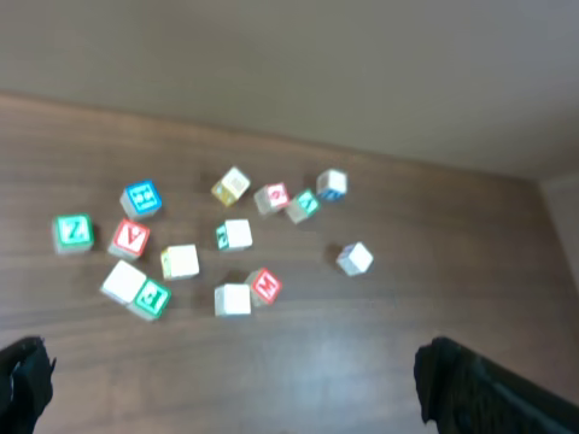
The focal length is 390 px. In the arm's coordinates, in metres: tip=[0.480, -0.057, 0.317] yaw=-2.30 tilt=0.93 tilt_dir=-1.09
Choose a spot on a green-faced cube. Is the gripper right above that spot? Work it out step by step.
Green-faced cube: at (74, 233)
Going straight down, the gripper lands at: (89, 372)
Gap right in the picture ≈ -0.036 m
Gap up in the picture ≈ 0.124 m
Picture right, in the arm's axes = (cos(yaw), sin(yaw)) = (cos(-2.30), sin(-2.30)) = (-0.666, -0.746)
Picture up, in the arm's axes = (-sin(yaw), cos(yaw)) = (0.746, -0.666)
Move = gap right × picture right + gap up × picture up = -0.036 × (-0.666, -0.746) + 0.124 × (0.746, -0.666) = (0.116, -0.056) m
Goal = tip + move = (0.480, -0.057) + (0.116, -0.056) = (0.596, -0.113) m
Length of the move = √(0.116² + (-0.056)²) = 0.129 m
Lined up (within 0.02 m)? 0.129 ≥ 0.02, so no
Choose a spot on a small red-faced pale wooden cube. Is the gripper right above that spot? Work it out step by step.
Small red-faced pale wooden cube: at (264, 282)
Going straight down, the gripper lands at: (89, 372)
Gap right in the picture ≈ 0.172 m
Gap up in the picture ≈ 0.099 m
Picture right, in the arm's axes = (cos(yaw), sin(yaw)) = (cos(-2.30), sin(-2.30)) = (-0.666, -0.746)
Picture up, in the arm's axes = (-sin(yaw), cos(yaw)) = (0.746, -0.666)
Move = gap right × picture right + gap up × picture up = 0.172 × (-0.666, -0.746) + 0.099 × (0.746, -0.666) = (-0.041, -0.194) m
Goal = tip + move = (0.480, -0.057) + (-0.041, -0.194) = (0.439, -0.251) m
Length of the move = √((-0.041)² + (-0.194)²) = 0.198 m
Lined up (within 0.02 m)? 0.198 ≥ 0.02, so no
